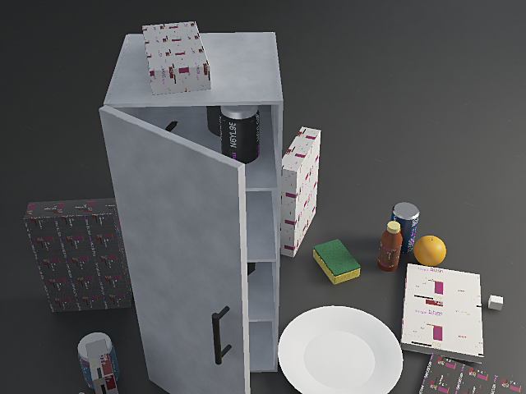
Tell me the distance from the camera to the plate seen at <339, 353>. (in m) roughly 1.36 meters
Between the sponge seen at <336, 261> and the box seen at <176, 58>, what's closest to the camera? the box
Please report the distance between the lens and the bottle seen at <389, 248>. (in m) roughly 1.51 meters
The point at <34, 249> or the point at <311, 214>: which one is farther away from the camera? the point at <311, 214>
What's the depth to the point at <306, 209> (m)? roughly 1.62 meters
What's the camera's distance to the point at <459, 230> (m)? roughly 1.68 meters
